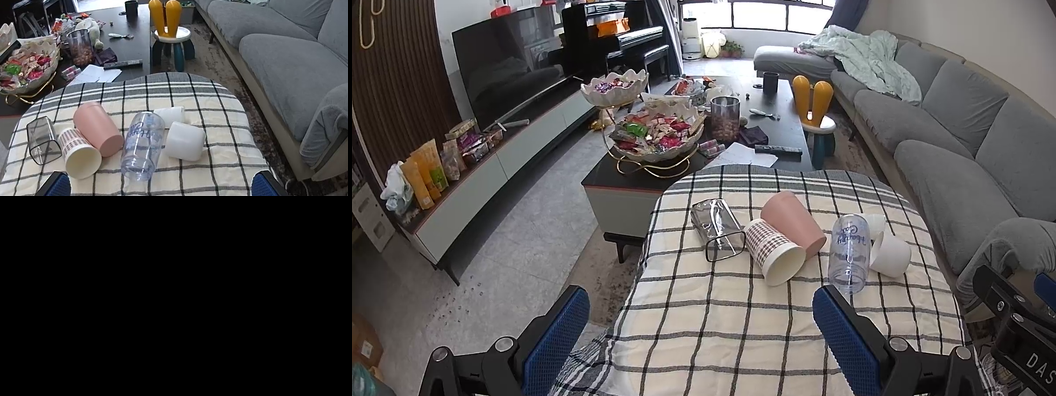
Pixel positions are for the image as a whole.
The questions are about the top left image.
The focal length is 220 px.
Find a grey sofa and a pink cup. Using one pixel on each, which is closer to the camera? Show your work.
Grey sofa: at (317, 51), depth ≈ 93.4 cm
Pink cup: at (98, 129), depth ≈ 40.6 cm
Compare the depths: 40.6 < 93.4
Closer: pink cup
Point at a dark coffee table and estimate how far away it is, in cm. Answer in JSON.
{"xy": [133, 37], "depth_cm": 108.4}
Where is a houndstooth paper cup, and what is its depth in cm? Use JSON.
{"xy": [79, 153], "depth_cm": 36.0}
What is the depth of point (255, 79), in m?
1.01
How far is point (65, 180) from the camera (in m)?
0.10
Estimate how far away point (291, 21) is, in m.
1.32
